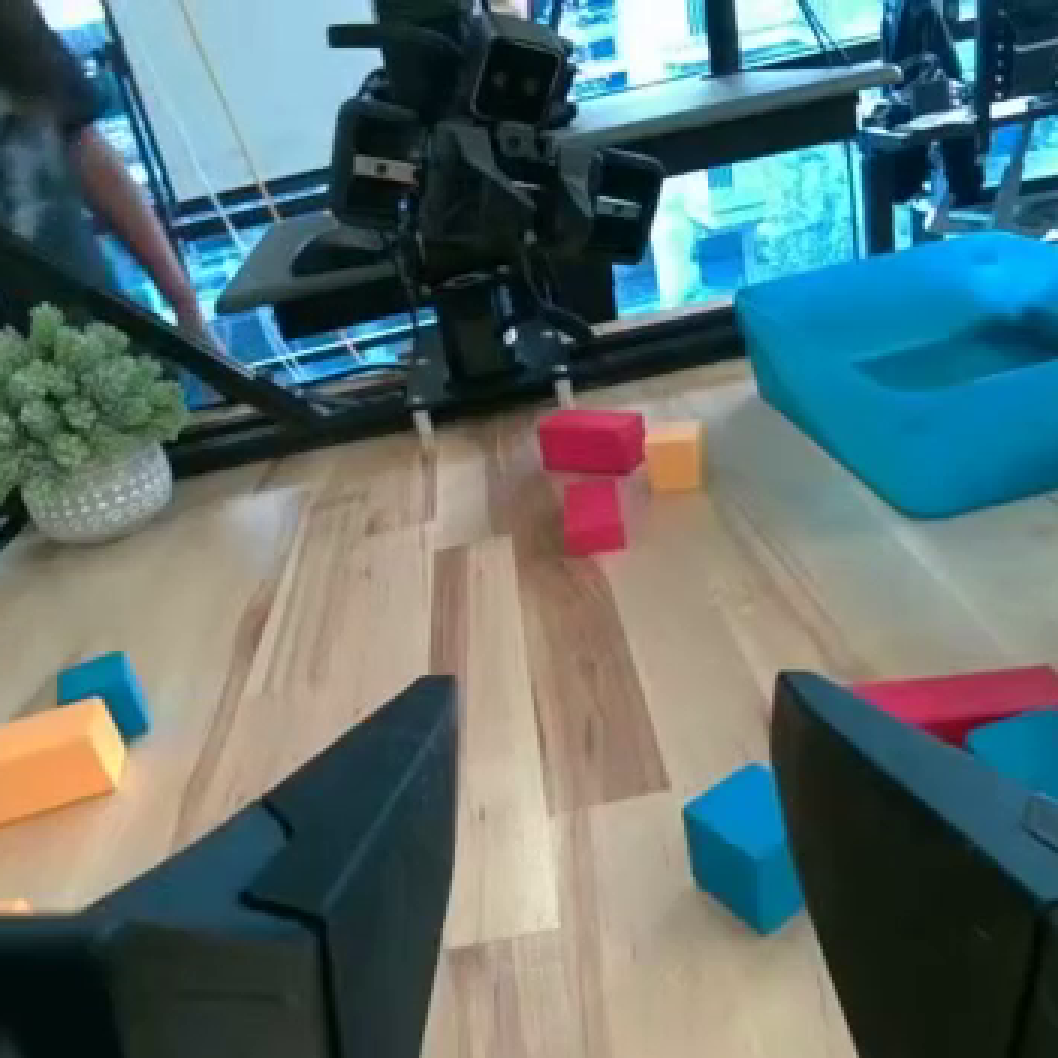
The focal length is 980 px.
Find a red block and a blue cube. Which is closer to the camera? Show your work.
Red block: at (592, 438), depth ≈ 57.5 cm
Blue cube: at (733, 815), depth ≈ 27.9 cm
Depths: 27.9 < 57.5
Closer: blue cube
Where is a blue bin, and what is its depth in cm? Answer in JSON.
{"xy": [947, 357], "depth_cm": 65.0}
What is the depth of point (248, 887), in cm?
6.2
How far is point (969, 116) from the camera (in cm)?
227.9
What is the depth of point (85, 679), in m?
0.428
